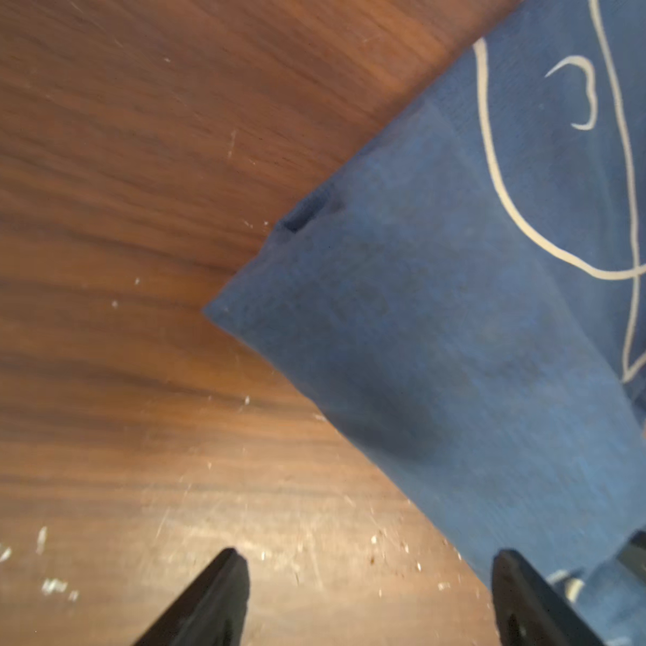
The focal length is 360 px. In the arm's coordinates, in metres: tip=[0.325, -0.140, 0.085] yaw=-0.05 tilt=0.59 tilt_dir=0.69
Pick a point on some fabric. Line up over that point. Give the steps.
Fabric: pixel (635, 171)
Spot straight below the gripper: (293, 448)
Offset right in the image ≈ 0.200 m
Offset up in the image ≈ 0.130 m
Image right, in the arm's axes = (cos(yaw), sin(yaw)) = (cos(-0.05), sin(-0.05)) = (0.999, -0.050)
Image up, in the arm's axes = (-sin(yaw), cos(yaw)) = (0.050, 0.999)
Move = offset right × image right + offset up × image up = 0.200 × (0.999, -0.050) + 0.130 × (0.050, 0.999) = (0.206, 0.120) m
Goal = tip + move = (0.325, -0.140) + (0.206, 0.120) = (0.531, -0.020) m
Length of the move = √(0.206² + 0.120²) = 0.238 m
Lined up before the move (within 0.02 m)? 0.238 ≥ 0.02, so no
